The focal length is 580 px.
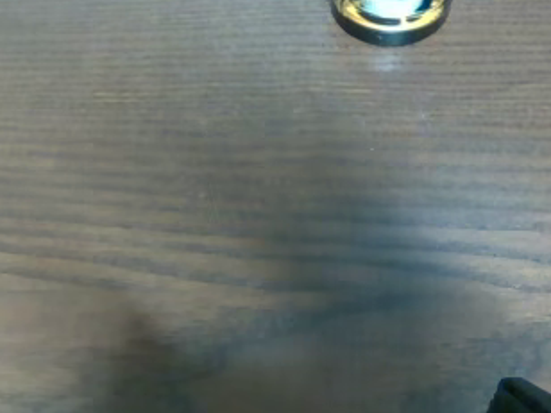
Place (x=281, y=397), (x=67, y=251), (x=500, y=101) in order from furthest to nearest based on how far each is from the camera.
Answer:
(x=500, y=101)
(x=67, y=251)
(x=281, y=397)

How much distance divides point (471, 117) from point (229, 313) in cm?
10.9

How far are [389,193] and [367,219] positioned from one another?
12 millimetres

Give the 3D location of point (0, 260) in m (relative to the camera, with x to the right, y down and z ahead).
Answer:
(-0.095, 0.019, 0.192)

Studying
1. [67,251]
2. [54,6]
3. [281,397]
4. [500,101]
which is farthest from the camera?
[54,6]

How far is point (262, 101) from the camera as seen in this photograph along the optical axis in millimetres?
218

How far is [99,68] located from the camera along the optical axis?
0.750ft

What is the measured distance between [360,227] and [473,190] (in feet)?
0.129

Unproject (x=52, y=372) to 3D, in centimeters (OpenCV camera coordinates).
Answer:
(-7.0, 5.2, 17.5)

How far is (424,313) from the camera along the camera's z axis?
180mm

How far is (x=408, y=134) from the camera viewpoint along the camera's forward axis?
20.9 cm

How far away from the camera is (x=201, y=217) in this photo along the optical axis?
0.647ft

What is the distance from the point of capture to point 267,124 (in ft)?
0.699

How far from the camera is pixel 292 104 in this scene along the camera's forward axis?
0.217 meters

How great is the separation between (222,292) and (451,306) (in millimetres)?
70

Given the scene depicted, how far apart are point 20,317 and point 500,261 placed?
0.503 feet

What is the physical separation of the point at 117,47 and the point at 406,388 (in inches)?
6.63

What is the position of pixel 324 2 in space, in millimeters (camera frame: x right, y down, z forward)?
(19, -83, 239)

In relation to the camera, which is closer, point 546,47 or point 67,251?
point 67,251

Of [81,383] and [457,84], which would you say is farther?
[457,84]

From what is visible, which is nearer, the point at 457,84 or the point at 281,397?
the point at 281,397

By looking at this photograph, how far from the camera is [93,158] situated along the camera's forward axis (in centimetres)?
21.0

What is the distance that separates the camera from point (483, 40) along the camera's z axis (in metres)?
0.227
